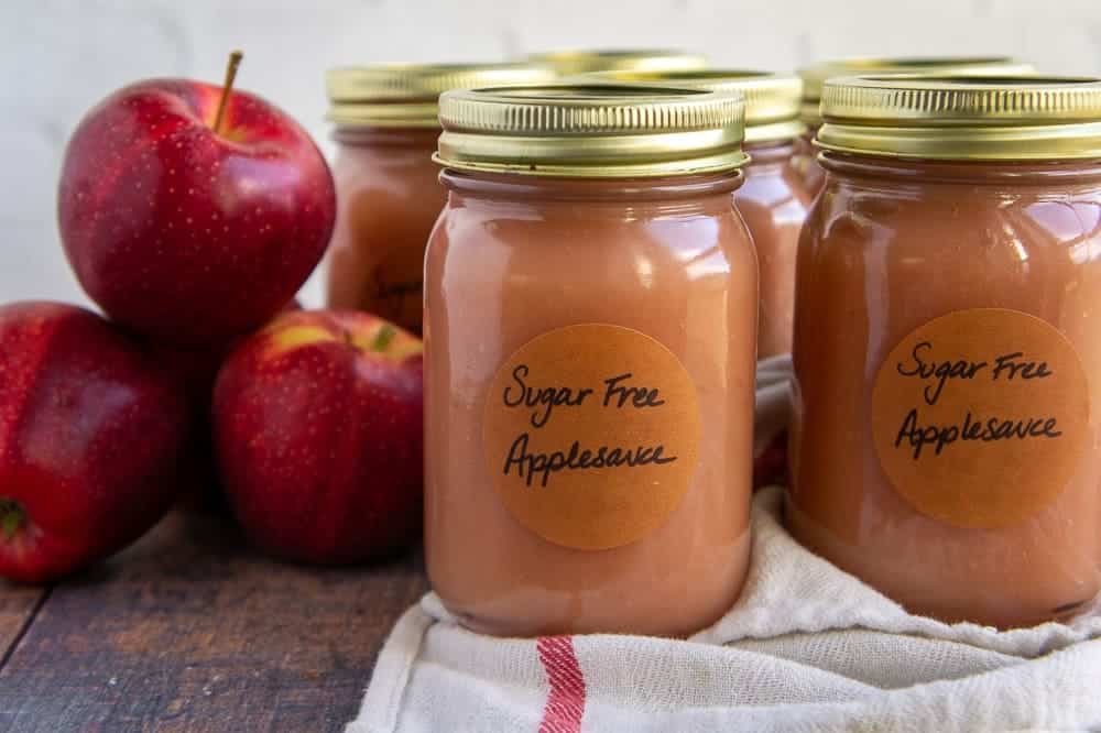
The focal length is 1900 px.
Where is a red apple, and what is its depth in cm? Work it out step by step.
Pixel: (192, 209)
Edge pixels: (62, 172), (324, 247)
Span in pixels = √((324 - 62)² + (247 - 172)²) = 273 px
Real span ≈ 7.4 cm
Distance = focal length · real span / span in pixels = 1900 · 7.4 / 273 = 51.5 cm
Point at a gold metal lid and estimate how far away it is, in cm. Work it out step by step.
Pixel: (592, 130)
Edge pixels: (445, 130), (742, 132)
Span in pixels = √((742 - 445)² + (132 - 130)²) = 297 px
Real span ≈ 6.6 cm
Distance = focal length · real span / span in pixels = 1900 · 6.6 / 297 = 42.2 cm
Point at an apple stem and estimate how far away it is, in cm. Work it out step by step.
Pixel: (227, 88)
Edge pixels: (215, 133), (237, 51)
Span in pixels = √((237 - 215)² + (133 - 51)²) = 85 px
Real span ≈ 2.4 cm
Distance = focal length · real span / span in pixels = 1900 · 2.4 / 85 = 53.6 cm
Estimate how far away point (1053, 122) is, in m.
0.43
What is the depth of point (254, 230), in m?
0.52
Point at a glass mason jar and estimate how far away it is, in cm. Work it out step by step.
Pixel: (588, 362)
Edge pixels: (584, 631), (592, 89)
Span in pixels = √((592 - 584)² + (631 - 89)²) = 542 px
Real span ≈ 12.5 cm
Distance = focal length · real span / span in pixels = 1900 · 12.5 / 542 = 43.8 cm
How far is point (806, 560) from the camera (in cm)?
47.1
